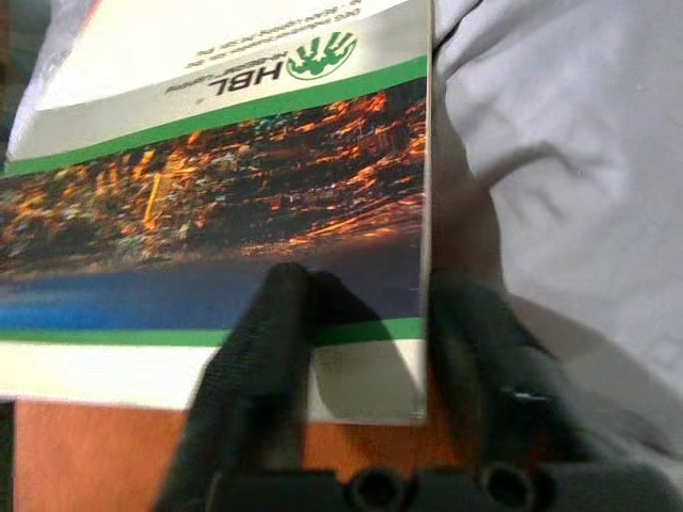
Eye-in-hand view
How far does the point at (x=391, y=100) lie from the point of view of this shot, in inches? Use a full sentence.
The point at (x=391, y=100) sits 5.3 in from the camera.

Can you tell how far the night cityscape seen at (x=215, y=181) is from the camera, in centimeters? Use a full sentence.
Relative to the camera, the night cityscape seen at (x=215, y=181) sits at a depth of 14.5 cm.

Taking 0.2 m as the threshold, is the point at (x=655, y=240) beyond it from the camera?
No

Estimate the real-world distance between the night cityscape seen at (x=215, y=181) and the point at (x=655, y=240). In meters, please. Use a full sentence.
The distance of the night cityscape seen at (x=215, y=181) from the point at (x=655, y=240) is about 0.127 m.

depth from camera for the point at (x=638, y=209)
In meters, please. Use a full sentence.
Seen from the camera, the point at (x=638, y=209) lies at a depth of 0.106 m.

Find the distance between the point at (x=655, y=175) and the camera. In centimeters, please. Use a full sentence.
The point at (x=655, y=175) lies at roughly 10.5 cm from the camera.

